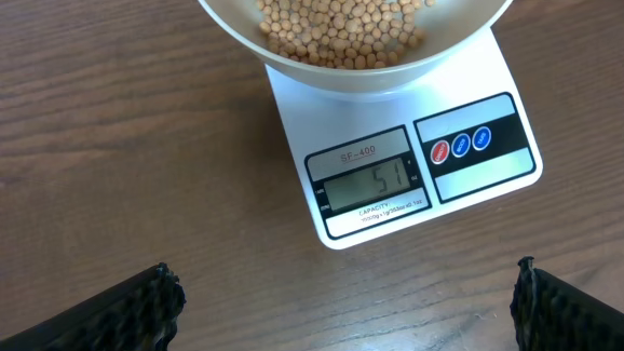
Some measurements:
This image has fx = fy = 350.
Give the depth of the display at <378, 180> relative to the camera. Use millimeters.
Its depth is about 220 millimeters.

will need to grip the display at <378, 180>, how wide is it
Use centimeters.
The display at <378, 180>: about 1.9 centimeters.

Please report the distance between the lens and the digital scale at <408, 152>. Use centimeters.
It's about 22.2 centimeters away.

